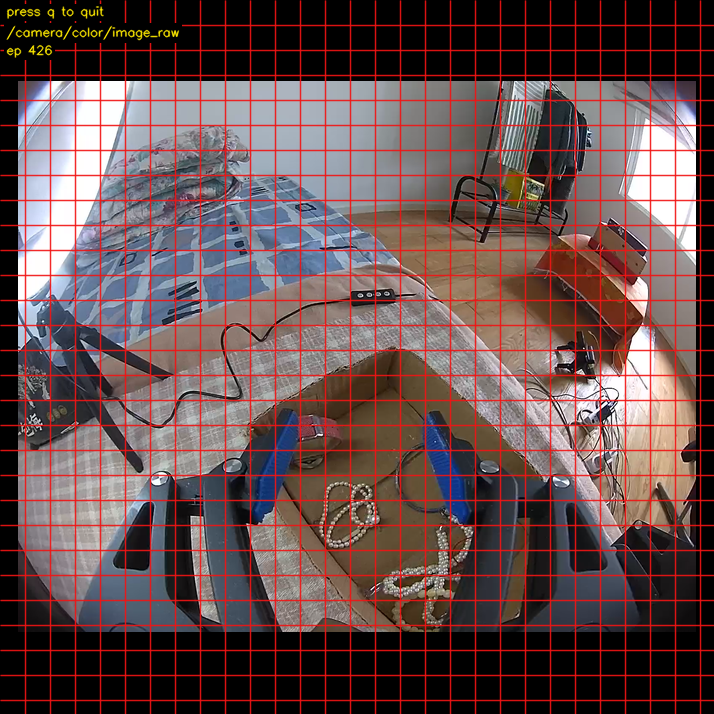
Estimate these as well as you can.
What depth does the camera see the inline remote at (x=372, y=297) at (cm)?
38.5

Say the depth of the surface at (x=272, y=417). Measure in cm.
20.1

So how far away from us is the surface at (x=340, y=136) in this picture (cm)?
107.2

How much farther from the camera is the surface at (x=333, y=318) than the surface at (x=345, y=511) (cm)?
16.7

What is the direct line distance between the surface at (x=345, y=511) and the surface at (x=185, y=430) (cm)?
19.0

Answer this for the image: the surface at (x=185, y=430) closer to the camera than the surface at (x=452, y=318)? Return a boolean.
True

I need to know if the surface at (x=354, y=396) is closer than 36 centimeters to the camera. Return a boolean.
True

